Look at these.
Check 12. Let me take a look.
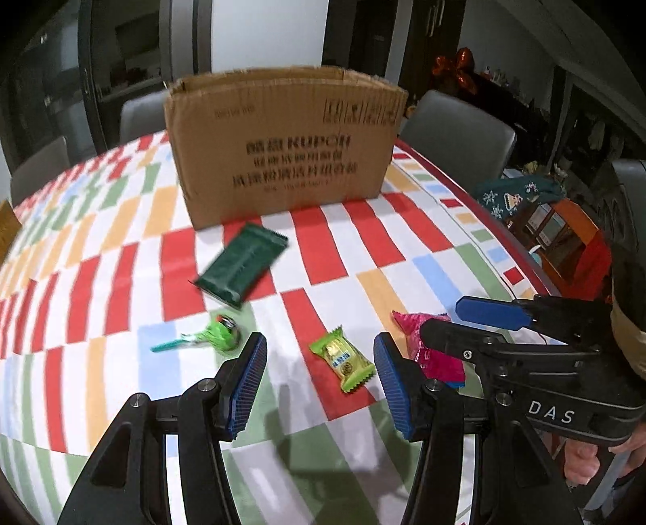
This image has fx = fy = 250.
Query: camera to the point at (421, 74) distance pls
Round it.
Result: 67 in.
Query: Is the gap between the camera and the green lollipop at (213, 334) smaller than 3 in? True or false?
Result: False.
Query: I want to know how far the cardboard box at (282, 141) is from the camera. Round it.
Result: 8 in.
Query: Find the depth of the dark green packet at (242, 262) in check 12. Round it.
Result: 8 in.
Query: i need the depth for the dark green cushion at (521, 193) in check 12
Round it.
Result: 18 in.
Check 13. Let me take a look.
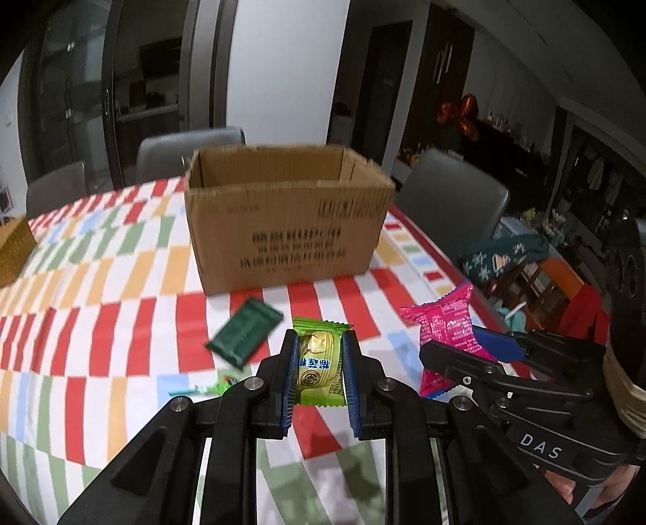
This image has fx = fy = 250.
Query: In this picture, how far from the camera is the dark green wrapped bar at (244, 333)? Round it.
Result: 10 in.
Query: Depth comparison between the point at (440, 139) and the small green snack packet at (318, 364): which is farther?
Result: The point at (440, 139).
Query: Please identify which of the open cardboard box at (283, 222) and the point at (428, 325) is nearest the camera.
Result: The point at (428, 325).
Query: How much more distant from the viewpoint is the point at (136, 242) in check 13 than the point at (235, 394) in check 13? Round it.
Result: 11 in.
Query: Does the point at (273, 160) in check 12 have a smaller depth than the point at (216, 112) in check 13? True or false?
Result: True.
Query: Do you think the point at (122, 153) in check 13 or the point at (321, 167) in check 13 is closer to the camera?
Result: The point at (321, 167) in check 13.
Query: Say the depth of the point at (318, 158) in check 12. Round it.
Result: 9 in.
